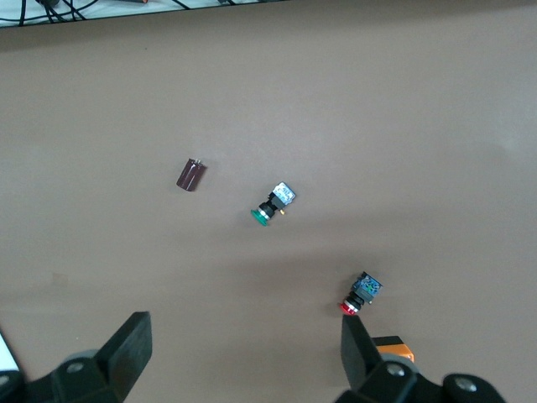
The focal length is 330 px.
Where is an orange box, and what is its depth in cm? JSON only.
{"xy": [393, 345], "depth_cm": 56.3}
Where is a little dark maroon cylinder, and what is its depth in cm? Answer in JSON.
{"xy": [190, 175], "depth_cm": 55.6}
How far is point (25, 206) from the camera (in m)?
0.592
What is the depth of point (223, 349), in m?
0.604
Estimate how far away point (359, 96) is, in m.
0.562
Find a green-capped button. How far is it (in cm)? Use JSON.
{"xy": [272, 205], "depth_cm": 55.8}
